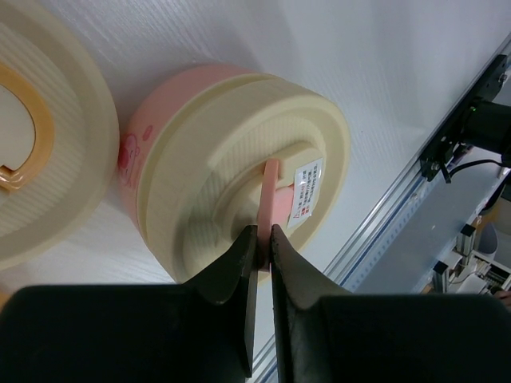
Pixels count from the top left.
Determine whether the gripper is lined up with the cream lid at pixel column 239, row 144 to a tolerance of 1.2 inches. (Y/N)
N
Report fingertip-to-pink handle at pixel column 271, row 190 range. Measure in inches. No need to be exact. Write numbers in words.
one inch
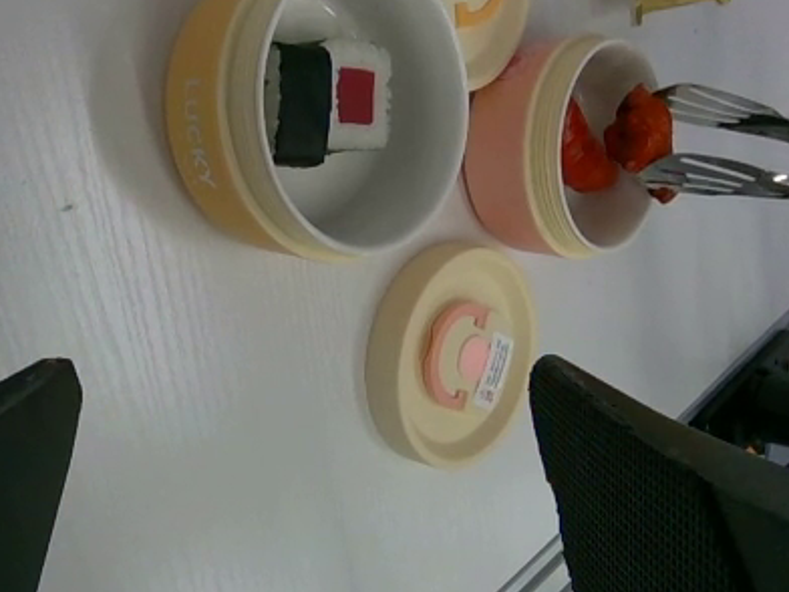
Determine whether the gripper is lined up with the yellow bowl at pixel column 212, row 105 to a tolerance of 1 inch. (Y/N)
N
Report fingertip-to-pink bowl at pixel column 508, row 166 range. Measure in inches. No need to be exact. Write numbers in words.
ten inches
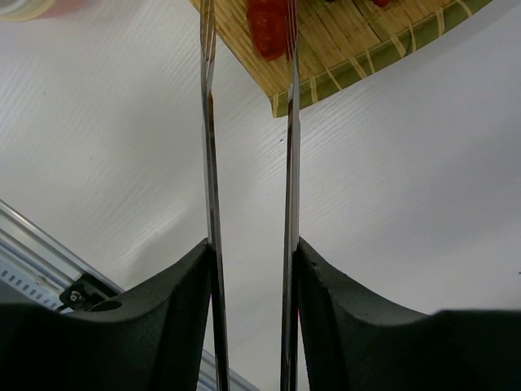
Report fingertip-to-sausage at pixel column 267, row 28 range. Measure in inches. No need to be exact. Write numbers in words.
five inches
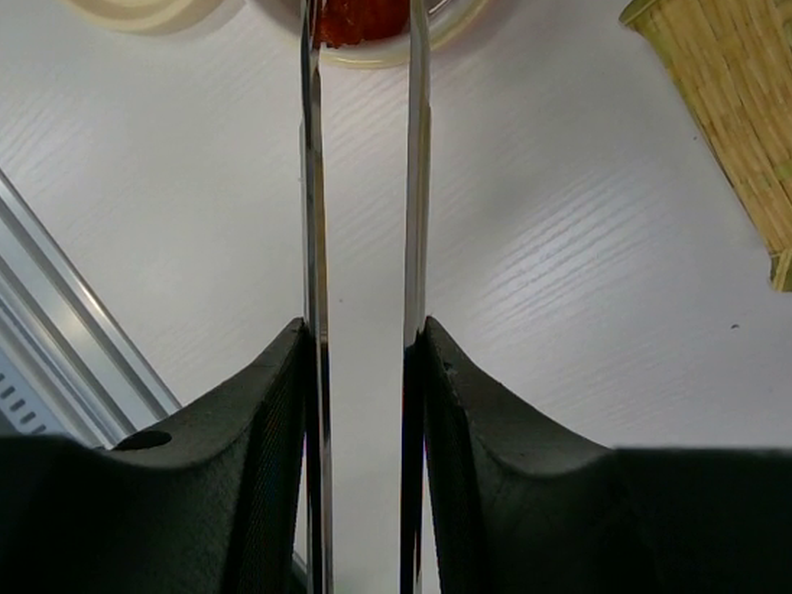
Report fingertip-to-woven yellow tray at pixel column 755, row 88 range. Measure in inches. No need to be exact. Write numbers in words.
seven inches
